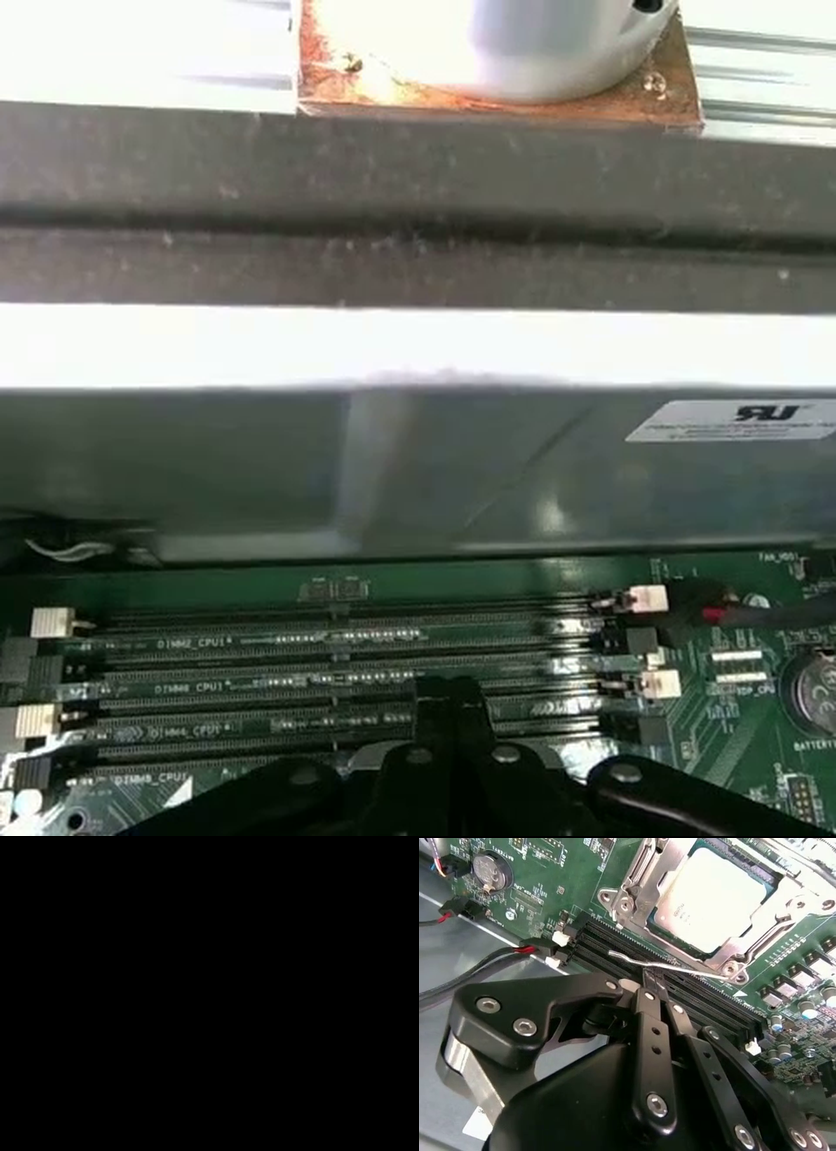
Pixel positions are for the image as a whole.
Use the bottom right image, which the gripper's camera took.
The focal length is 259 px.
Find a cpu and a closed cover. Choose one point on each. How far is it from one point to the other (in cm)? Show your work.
Cpu: pixel (715, 900), depth ≈ 12.2 cm
Closed cover: pixel (634, 887), depth ≈ 13.2 cm
Offset in the image plane ≈ 4.0 cm
Depth offset = 13.2 - 12.2 = 1.0 cm
Straight-line distance = sqrt(offset in the image plane^2 + depth offset^2) = sqrt(4.0^2 + 1.0^2) = 4.1 cm
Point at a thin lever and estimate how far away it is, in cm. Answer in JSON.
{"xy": [667, 965], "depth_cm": 16.1}
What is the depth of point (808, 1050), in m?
0.181
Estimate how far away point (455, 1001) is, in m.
0.069
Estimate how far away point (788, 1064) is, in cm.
19.8
